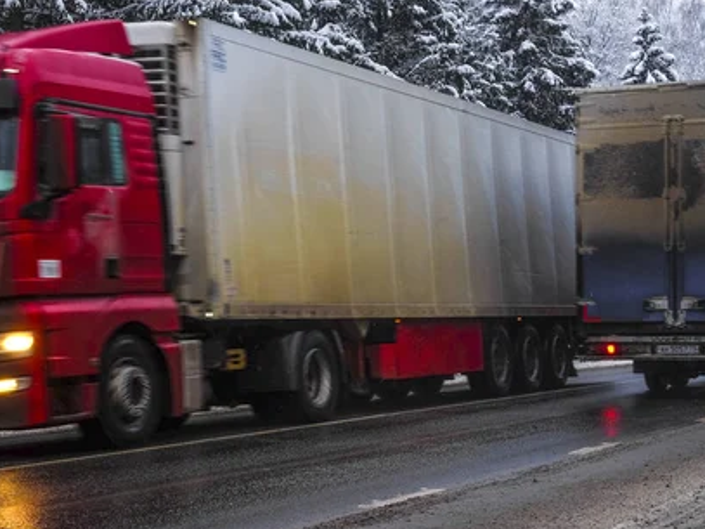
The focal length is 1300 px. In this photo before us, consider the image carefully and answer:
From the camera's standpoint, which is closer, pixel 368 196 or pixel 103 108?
pixel 103 108

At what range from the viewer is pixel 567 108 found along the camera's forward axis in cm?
3937

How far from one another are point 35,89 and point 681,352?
964 centimetres

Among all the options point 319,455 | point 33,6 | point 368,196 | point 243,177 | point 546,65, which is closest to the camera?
point 319,455

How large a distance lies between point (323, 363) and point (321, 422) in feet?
2.21

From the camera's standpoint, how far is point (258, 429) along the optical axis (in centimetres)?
1353

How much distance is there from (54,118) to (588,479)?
5.04 m

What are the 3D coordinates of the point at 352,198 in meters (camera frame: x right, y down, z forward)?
(0.00, -0.77, 15.19)

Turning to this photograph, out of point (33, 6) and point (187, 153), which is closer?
point (187, 153)

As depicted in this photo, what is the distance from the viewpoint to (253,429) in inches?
534

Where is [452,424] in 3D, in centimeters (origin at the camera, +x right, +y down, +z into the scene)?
(106, 168, 1366)

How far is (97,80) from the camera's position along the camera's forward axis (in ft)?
36.8

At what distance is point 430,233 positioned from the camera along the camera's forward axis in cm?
1712

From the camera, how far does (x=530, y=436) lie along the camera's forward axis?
12.2 metres

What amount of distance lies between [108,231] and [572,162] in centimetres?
1309

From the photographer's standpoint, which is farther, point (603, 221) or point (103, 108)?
point (603, 221)

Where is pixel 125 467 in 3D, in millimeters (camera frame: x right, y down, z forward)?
(-1747, 1561, 9930)

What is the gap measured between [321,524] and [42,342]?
12.3 ft

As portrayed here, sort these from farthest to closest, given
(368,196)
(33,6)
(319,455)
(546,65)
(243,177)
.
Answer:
(546,65)
(33,6)
(368,196)
(243,177)
(319,455)

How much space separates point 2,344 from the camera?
10045 millimetres

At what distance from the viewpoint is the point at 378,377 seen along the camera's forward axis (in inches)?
612

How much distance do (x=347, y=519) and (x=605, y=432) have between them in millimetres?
5462

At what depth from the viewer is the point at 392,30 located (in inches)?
1369
